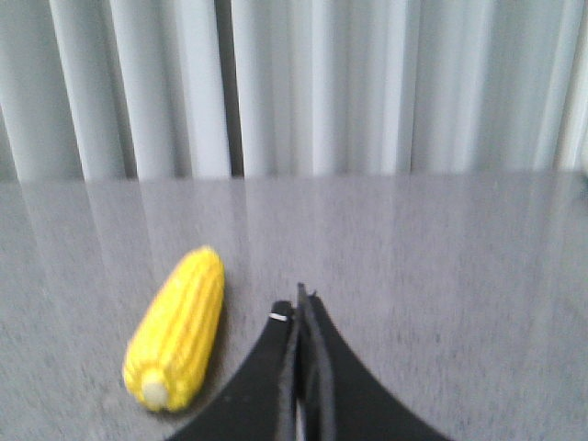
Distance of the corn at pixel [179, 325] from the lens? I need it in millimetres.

The camera is 294 millimetres from the corn at pixel [179, 325].

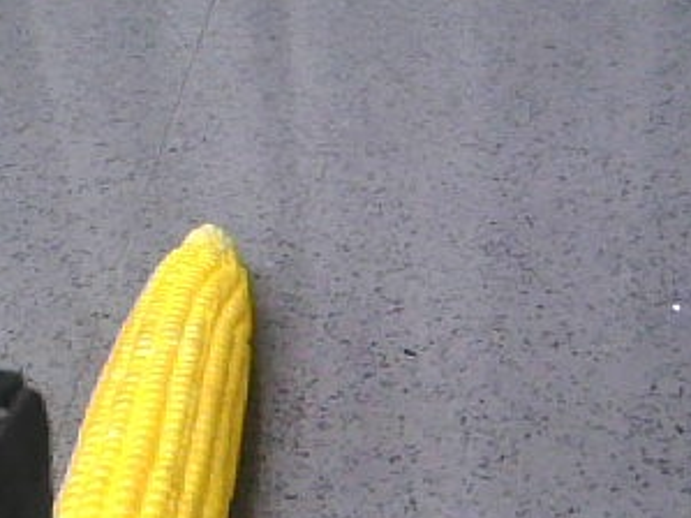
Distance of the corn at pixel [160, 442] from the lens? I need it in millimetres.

The camera is 344 millimetres from the corn at pixel [160, 442].

